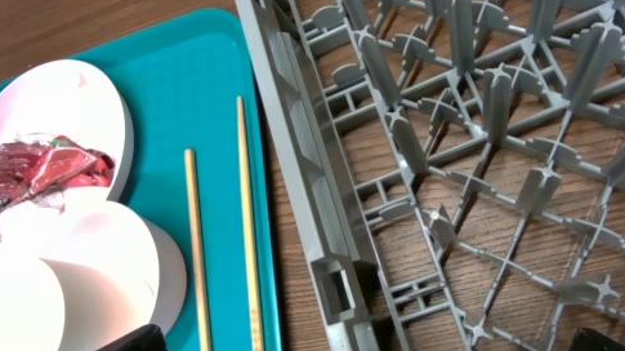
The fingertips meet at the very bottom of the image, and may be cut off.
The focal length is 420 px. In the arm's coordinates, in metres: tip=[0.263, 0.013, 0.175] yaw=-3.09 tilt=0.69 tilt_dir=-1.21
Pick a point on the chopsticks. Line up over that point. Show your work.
Chopsticks: pixel (251, 249)
Spot straight below the gripper: (432, 313)
Error right in the picture ≈ -0.128 m
Error up in the picture ≈ 0.042 m
Picture right, in the arm's axes = (cos(yaw), sin(yaw)) = (cos(-3.09), sin(-3.09)) = (-0.999, -0.052)
Picture up, in the arm's axes = (-sin(yaw), cos(yaw)) = (0.052, -0.999)
Move = error right · picture right + error up · picture up = -0.128 · (-0.999, -0.052) + 0.042 · (0.052, -0.999) = (0.130, -0.035) m
Target = tip + move = (0.263, 0.013) + (0.130, -0.035) = (0.393, -0.022) m
Length of the move = √(0.130² + (-0.035)²) = 0.135 m
Lined up before the move (within 0.02 m)? 0.135 ≥ 0.02, so no
